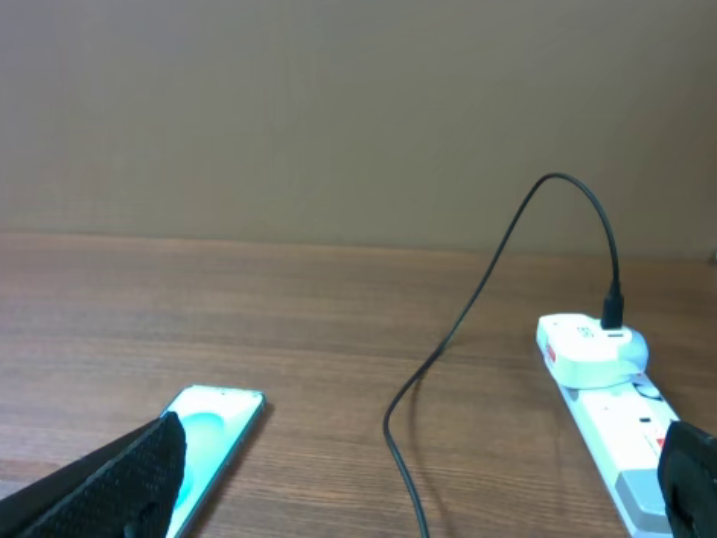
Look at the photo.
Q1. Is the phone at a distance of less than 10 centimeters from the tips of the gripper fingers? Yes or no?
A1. No.

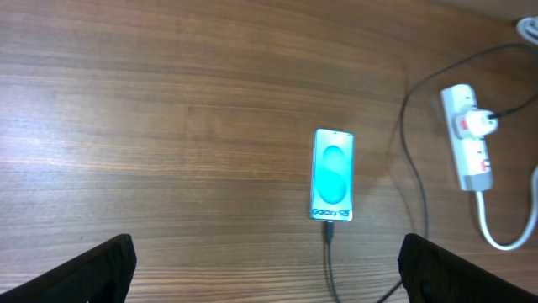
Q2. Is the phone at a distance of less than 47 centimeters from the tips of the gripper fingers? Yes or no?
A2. Yes.

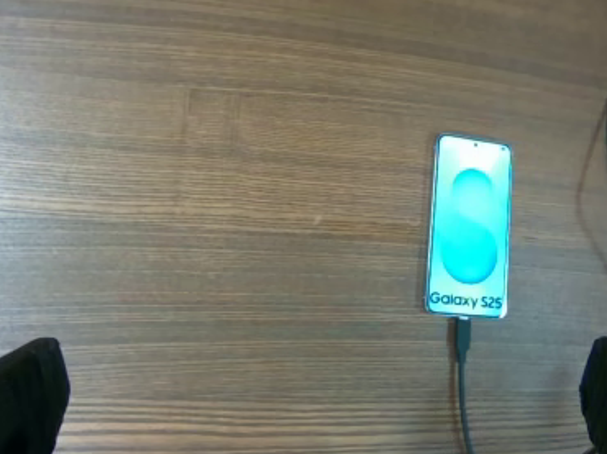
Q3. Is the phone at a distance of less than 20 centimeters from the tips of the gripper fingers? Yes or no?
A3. No.

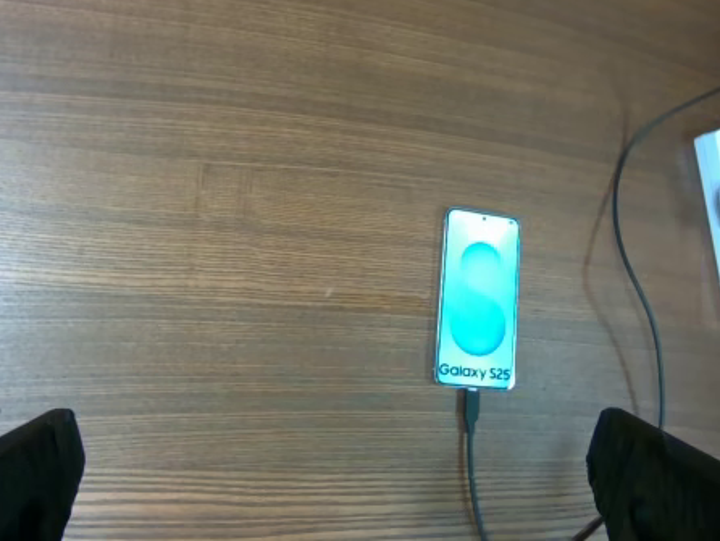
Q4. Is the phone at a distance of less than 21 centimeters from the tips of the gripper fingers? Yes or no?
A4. No.

